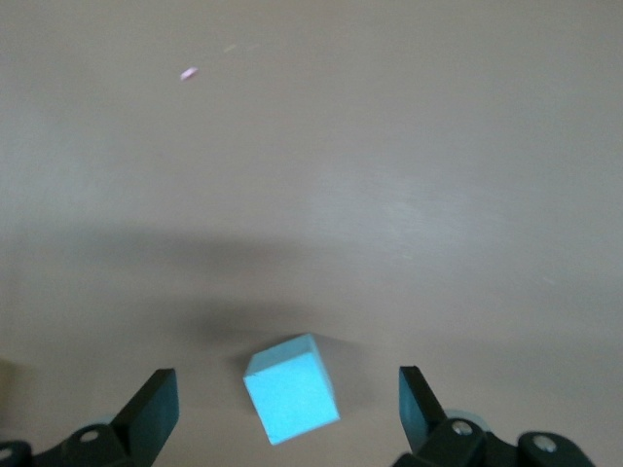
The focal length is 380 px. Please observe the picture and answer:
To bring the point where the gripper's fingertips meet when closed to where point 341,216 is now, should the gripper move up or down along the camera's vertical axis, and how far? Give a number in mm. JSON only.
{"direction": "up", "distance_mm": 77}

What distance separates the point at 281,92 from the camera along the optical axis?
1.154 feet

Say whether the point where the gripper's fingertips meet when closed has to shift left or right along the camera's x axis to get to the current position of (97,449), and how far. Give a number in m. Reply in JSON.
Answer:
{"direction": "left", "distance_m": 0.045}

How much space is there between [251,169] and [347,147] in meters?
0.09

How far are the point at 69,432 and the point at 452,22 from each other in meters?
0.53

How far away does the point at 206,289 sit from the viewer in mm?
353

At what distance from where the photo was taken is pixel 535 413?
355mm

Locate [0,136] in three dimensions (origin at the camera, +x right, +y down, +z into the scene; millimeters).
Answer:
(-294, -92, 350)

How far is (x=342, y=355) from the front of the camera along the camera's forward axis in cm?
35.4

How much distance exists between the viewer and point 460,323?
1.163 feet

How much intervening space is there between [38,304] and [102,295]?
62mm

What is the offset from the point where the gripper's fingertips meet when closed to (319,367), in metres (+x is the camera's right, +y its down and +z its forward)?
(0.016, 0.049, 0.145)

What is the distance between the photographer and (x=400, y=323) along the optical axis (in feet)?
1.16

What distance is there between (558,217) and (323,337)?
0.25 metres

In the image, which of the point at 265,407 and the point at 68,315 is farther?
the point at 68,315

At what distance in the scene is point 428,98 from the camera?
0.35 m

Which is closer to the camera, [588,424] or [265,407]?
[265,407]

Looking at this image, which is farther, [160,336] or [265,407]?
[160,336]

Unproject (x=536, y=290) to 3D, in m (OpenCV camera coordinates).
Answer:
(0.212, 0.053, 0.355)

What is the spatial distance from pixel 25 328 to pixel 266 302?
22.9cm

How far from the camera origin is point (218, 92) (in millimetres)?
351

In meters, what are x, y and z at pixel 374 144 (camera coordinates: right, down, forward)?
(0.057, -0.085, 0.353)

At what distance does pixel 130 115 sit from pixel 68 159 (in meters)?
0.07

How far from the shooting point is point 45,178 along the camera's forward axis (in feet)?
1.15

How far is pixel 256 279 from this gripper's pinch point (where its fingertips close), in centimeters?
19.5
